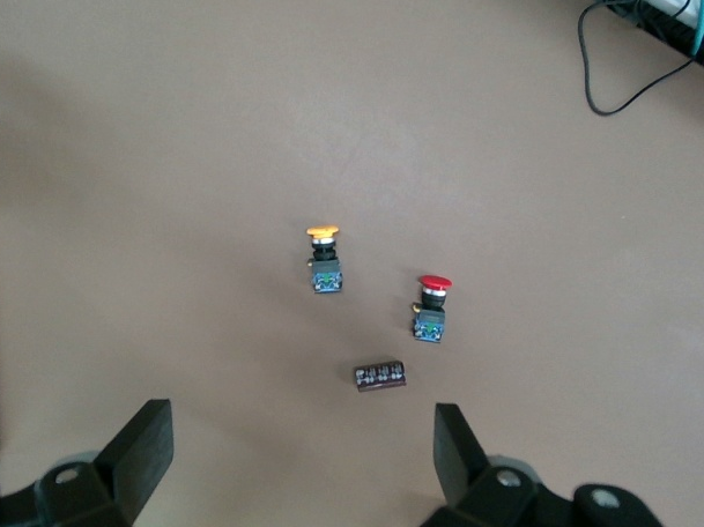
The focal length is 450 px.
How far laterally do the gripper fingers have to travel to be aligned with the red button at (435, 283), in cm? right 13.4 cm
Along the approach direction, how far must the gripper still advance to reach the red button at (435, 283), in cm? 38.1 cm
